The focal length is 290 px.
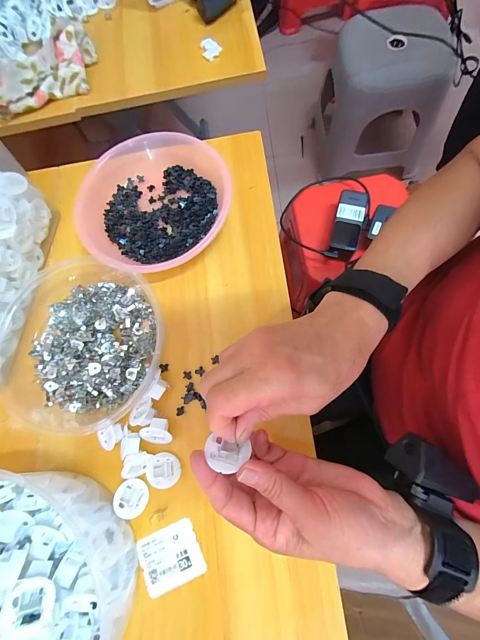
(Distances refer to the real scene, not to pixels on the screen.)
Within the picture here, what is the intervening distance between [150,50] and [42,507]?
689 millimetres

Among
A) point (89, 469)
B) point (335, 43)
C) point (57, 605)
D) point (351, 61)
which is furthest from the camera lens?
point (335, 43)

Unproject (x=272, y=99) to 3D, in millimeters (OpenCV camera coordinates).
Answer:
(112, -755, 981)

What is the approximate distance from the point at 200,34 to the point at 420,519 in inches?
27.27

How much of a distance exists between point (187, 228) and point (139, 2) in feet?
1.557

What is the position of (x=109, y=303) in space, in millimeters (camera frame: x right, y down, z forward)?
(-155, -19, 342)

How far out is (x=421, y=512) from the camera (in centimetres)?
20.5

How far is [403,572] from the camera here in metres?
0.184

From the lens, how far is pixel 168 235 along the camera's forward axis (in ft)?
1.186

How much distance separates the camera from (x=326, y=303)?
0.225 m

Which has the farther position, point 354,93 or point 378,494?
point 354,93

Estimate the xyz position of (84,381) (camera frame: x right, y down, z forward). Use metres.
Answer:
(-0.170, 0.067, 0.313)

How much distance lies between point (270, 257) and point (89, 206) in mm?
243

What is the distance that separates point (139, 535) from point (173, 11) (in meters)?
0.760

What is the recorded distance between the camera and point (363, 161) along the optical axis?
852mm

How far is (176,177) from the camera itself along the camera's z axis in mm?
386

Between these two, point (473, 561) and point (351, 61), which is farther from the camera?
point (351, 61)

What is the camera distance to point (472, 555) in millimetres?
187

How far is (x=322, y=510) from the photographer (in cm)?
18.2

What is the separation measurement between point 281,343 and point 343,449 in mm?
237

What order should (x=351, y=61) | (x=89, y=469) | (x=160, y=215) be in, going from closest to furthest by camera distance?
(x=89, y=469) < (x=160, y=215) < (x=351, y=61)

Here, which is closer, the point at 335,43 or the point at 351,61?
the point at 351,61

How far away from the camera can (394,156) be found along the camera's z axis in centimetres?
84.8
